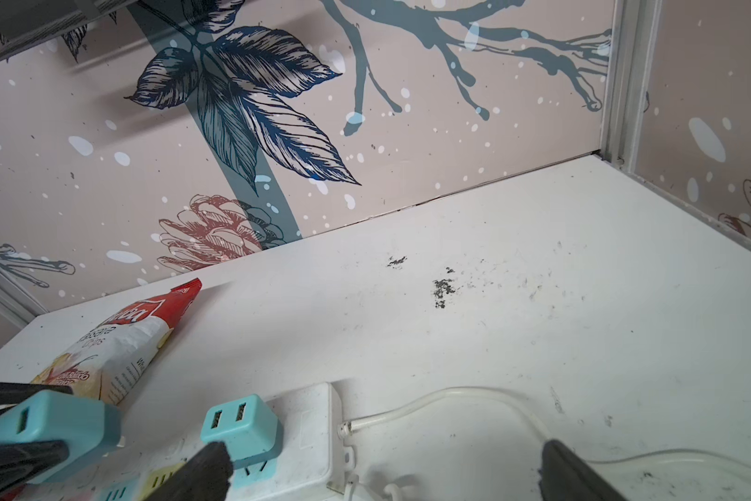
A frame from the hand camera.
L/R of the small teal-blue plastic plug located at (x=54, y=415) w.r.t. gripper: left
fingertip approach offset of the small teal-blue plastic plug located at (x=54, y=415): 5.4 centimetres
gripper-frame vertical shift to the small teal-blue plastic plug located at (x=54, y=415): 4.6 centimetres down
